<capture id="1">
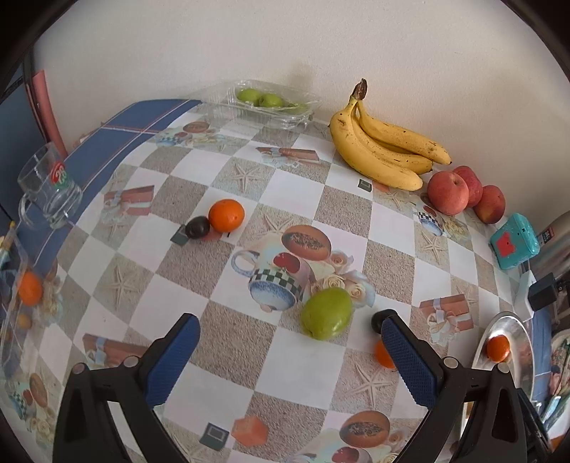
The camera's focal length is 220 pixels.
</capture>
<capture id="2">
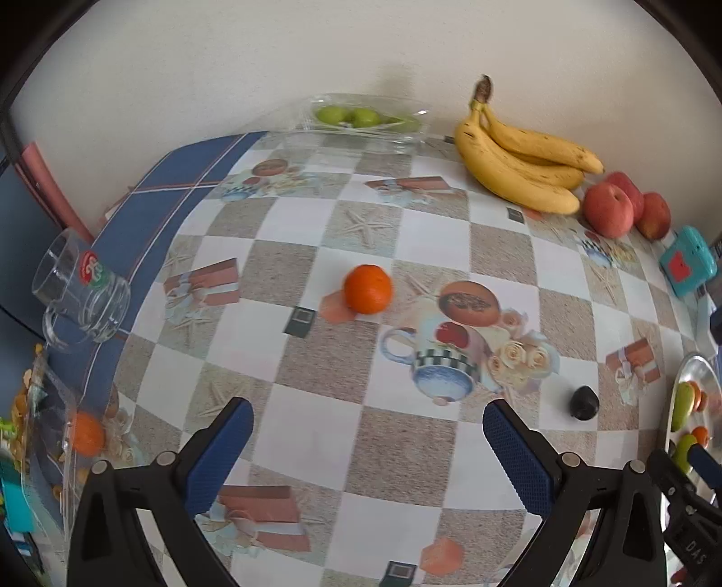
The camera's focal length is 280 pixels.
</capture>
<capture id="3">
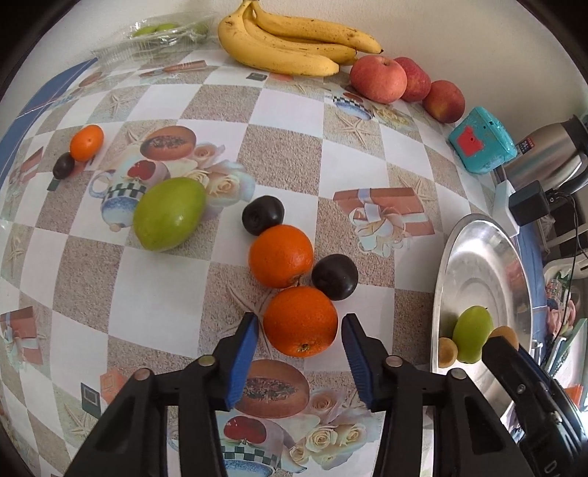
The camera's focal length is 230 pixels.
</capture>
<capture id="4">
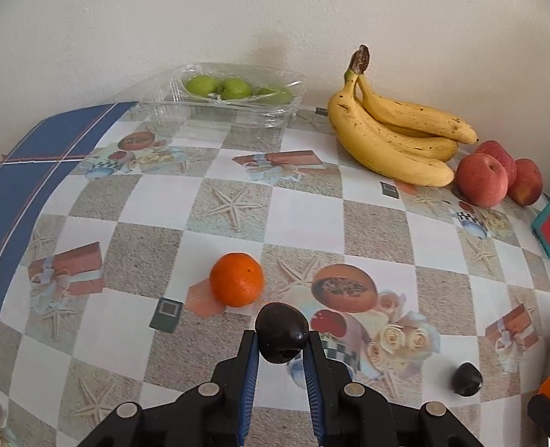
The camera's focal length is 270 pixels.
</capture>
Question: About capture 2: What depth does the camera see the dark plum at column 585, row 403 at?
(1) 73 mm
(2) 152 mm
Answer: 2

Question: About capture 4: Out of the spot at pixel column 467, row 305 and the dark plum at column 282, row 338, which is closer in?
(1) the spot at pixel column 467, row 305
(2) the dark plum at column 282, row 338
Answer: 2

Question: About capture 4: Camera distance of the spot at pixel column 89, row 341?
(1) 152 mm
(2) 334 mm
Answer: 1

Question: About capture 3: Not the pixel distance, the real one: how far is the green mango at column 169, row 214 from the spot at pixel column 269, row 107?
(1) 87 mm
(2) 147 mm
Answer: 2

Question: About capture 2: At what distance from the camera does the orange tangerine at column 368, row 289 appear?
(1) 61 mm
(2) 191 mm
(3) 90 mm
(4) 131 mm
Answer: 2

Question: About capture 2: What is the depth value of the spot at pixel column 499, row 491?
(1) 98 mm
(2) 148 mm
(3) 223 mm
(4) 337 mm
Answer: 2

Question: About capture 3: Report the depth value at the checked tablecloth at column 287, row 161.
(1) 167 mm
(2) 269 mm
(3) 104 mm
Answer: 1

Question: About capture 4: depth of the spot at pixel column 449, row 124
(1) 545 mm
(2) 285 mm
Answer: 2

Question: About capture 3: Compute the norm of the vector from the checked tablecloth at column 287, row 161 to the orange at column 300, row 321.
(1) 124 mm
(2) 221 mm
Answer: 1

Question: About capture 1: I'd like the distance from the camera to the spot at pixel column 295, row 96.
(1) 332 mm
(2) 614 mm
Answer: 1

